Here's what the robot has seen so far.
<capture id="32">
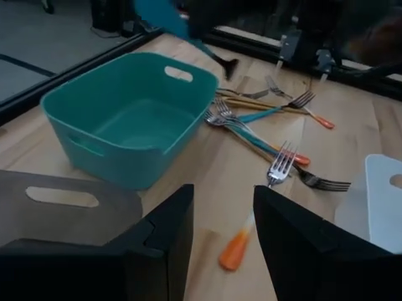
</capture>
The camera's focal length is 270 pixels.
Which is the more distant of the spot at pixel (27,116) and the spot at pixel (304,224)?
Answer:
the spot at pixel (27,116)
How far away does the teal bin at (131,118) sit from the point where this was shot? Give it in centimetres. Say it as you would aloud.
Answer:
forty-one centimetres
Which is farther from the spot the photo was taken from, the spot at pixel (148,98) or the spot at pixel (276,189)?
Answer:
the spot at pixel (148,98)
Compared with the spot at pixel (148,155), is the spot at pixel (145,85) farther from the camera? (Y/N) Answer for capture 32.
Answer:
Y
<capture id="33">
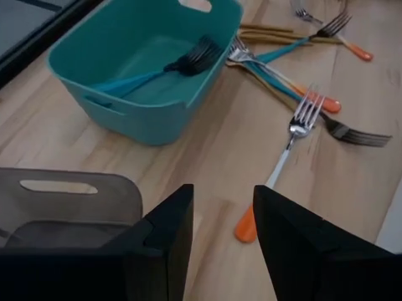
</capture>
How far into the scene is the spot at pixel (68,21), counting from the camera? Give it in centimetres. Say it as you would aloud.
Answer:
forty centimetres
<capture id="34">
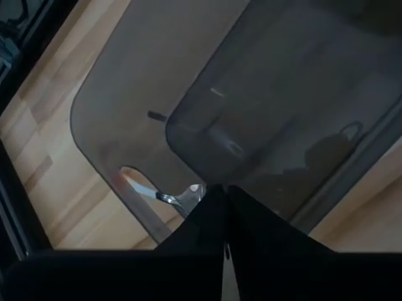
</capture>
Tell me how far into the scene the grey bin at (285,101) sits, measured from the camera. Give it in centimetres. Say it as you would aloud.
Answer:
nineteen centimetres
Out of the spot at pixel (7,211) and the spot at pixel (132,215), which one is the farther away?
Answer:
the spot at pixel (7,211)
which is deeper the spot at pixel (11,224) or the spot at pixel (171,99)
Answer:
the spot at pixel (11,224)
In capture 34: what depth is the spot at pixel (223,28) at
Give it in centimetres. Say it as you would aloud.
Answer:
twenty-one centimetres
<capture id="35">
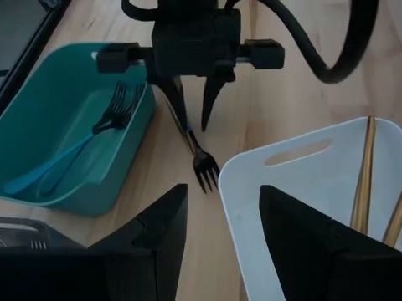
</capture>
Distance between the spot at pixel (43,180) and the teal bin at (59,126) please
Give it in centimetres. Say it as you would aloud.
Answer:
eight centimetres
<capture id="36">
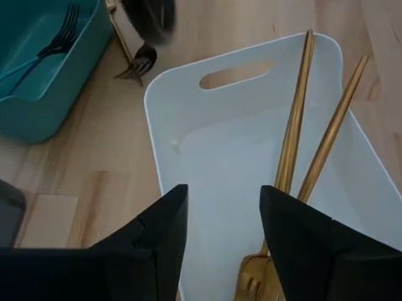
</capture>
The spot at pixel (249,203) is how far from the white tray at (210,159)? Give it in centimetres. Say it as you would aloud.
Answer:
five centimetres
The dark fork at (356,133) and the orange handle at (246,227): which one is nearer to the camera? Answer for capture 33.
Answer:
the orange handle
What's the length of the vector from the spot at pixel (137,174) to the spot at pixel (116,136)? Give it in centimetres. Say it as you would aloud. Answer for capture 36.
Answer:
five centimetres
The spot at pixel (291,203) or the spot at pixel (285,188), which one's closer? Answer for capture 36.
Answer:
the spot at pixel (291,203)
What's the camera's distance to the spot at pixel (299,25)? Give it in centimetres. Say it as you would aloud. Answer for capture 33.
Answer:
forty-four centimetres
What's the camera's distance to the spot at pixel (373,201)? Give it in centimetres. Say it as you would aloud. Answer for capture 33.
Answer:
twenty-seven centimetres
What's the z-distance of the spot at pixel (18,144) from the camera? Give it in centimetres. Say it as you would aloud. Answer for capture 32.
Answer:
thirty-four centimetres
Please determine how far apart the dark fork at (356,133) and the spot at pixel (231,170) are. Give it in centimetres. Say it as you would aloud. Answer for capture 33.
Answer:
sixteen centimetres
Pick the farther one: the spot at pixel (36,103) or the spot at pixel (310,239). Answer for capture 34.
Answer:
the spot at pixel (36,103)
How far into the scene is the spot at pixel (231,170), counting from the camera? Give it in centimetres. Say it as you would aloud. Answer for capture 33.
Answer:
twenty-nine centimetres
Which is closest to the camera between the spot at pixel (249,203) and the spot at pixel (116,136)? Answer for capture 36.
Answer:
the spot at pixel (249,203)
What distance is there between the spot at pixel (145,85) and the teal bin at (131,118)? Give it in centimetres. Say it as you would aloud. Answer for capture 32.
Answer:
seven centimetres
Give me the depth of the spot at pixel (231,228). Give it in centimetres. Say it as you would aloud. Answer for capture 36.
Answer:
twenty-two centimetres
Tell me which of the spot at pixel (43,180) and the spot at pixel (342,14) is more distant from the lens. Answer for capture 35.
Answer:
the spot at pixel (342,14)
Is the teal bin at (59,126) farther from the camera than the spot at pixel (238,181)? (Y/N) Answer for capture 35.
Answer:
Y
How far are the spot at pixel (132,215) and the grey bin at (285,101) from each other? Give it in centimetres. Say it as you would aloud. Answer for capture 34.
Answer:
sixteen centimetres
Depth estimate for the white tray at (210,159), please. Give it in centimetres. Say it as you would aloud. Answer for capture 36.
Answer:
twenty-five centimetres
